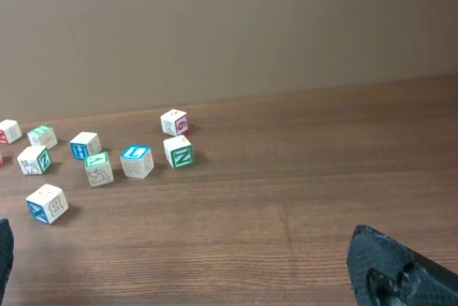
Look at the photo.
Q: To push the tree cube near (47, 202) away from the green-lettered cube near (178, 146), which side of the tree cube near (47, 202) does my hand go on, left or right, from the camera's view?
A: Right.
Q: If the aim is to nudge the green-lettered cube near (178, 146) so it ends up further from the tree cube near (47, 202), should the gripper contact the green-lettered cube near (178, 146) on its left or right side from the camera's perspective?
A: Left.
